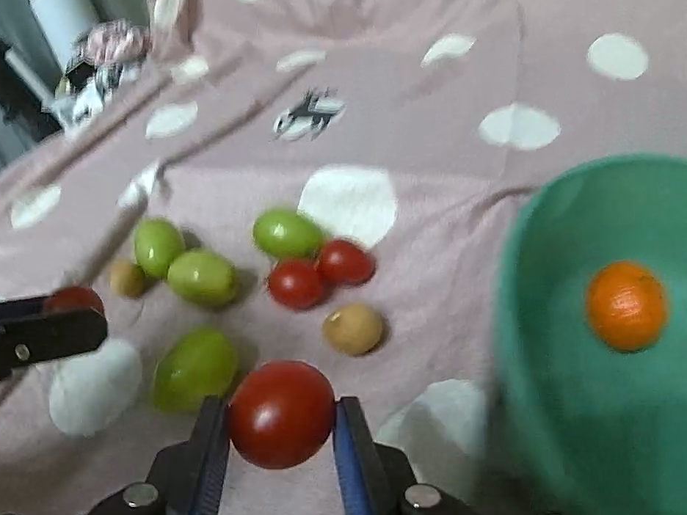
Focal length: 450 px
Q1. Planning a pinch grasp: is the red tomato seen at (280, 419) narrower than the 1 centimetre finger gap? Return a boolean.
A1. False

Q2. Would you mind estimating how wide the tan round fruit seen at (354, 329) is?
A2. Roughly 2.6 centimetres.

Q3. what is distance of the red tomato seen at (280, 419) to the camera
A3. Roughly 10.8 centimetres.

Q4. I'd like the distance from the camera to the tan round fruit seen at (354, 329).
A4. Roughly 21.3 centimetres.

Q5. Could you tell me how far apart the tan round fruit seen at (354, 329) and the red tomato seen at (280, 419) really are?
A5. Roughly 11.1 centimetres.

